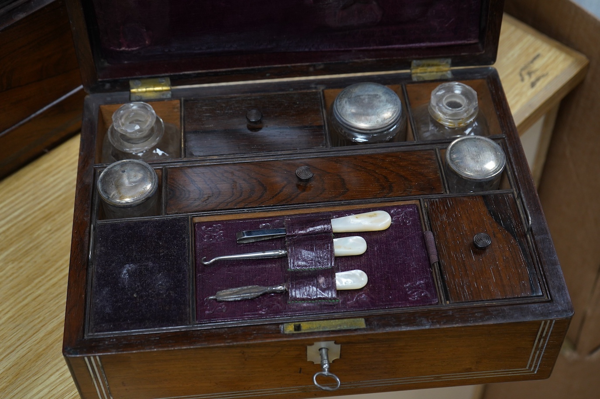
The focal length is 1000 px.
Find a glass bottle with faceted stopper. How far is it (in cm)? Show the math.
Pixel: (140, 135)
Edge pixels: (106, 133), (180, 139)
Apparent span = sqrt((180 - 106)^2 + (139 - 133)^2) = 74 px
Real span: about 5.3 cm
Depth = focal length * real span / apparent span = 1000 * 5.3 / 74 = 71.6 cm
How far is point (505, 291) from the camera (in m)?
0.637
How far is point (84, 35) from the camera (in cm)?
69.7
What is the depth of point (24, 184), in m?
0.792
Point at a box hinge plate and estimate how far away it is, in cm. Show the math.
Pixel: (150, 89)
Edge pixels: (129, 91), (170, 87)
Apparent span = sqrt((170 - 129)^2 + (91 - 87)^2) = 41 px
Real span: about 3.0 cm
Depth = focal length * real span / apparent span = 1000 * 3.0 / 41 = 73.2 cm
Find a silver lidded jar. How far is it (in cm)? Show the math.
Pixel: (368, 114)
Edge pixels: (331, 108), (406, 120)
Apparent span = sqrt((406 - 331)^2 + (120 - 108)^2) = 76 px
Real span: about 5.3 cm
Depth = focal length * real span / apparent span = 1000 * 5.3 / 76 = 69.7 cm
